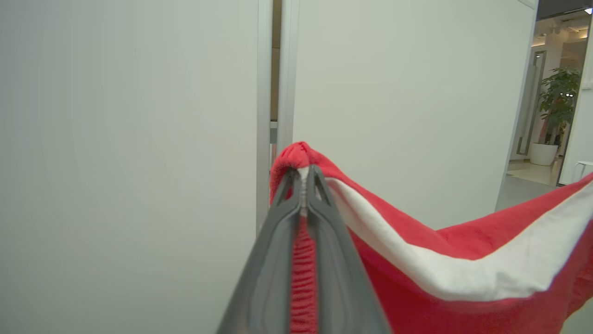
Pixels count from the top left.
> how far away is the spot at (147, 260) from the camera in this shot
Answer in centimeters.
About 49.4 centimeters from the camera.
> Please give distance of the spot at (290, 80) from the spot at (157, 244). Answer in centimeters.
Best guess: 47.8 centimeters.
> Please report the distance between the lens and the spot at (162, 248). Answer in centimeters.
The spot at (162, 248) sits about 50.1 centimeters away.
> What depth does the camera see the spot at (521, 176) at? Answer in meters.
Estimated at 3.274 meters.
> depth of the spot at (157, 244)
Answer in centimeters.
Approximately 49.5 centimeters.
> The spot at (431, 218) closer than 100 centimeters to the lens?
Yep.
